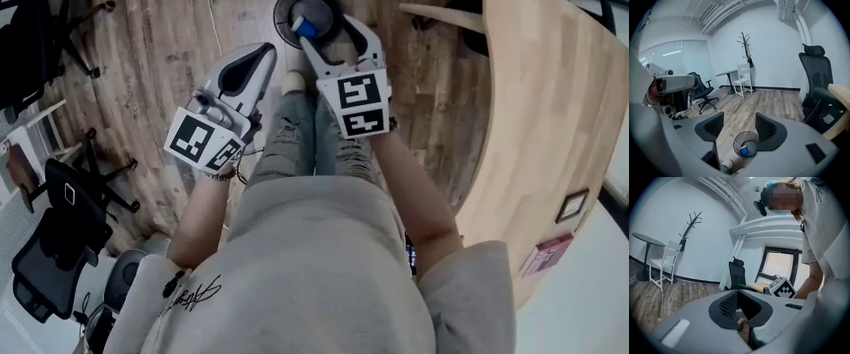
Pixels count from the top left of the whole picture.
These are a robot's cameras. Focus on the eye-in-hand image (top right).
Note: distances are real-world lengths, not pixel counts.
**Question:** How far do you reckon pixel [700, 60] is from pixel [756, 71]? Write numbers in words.
**Answer:** two hundred eighteen centimetres

**Question:** Say the depth of pixel [712, 80]. Write numbers in words.
**Answer:** two hundred twenty-eight centimetres

**Question:** Depth reading at pixel [748, 75]? Write numbers in words.
**Answer:** one hundred seventy-three centimetres

**Question:** Find the distance between pixel [731, 66] and the camera. Write numbers in words.
**Answer:** one hundred eighty-two centimetres

**Question:** Which is nearest the camera out of pixel [700, 60] and pixel [753, 55]?
**Answer:** pixel [753, 55]

